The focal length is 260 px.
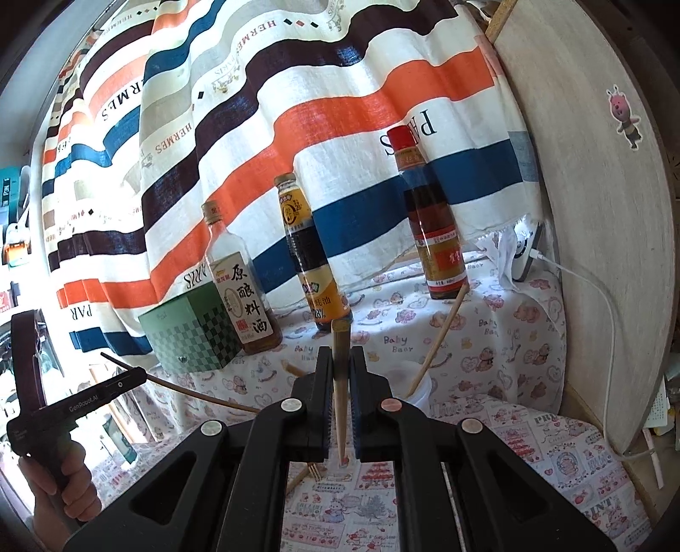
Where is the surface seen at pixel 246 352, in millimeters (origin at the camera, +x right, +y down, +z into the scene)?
(-158, 111, 409)

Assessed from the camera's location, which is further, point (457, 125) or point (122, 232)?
point (122, 232)

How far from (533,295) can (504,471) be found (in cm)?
30.8

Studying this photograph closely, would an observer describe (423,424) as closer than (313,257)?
Yes

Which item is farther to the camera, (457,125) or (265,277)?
(265,277)

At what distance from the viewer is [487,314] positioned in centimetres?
30.8

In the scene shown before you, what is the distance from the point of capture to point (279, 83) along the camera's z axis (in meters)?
0.266

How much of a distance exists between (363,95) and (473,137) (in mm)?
180

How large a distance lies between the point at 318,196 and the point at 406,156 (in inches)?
5.33

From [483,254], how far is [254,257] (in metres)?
0.395

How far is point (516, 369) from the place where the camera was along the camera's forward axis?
1.005 ft

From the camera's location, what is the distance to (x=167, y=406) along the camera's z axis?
497 mm

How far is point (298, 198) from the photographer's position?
35.8 centimetres

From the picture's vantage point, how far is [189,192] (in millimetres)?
430

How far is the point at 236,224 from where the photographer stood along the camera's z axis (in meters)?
0.408

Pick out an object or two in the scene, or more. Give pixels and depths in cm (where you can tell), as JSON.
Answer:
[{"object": "cup", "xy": [419, 393], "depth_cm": 26.1}, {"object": "wooden panel", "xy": [595, 212]}]

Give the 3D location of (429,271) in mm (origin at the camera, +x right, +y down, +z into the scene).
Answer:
(128, -21, 358)

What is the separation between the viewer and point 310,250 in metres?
0.367
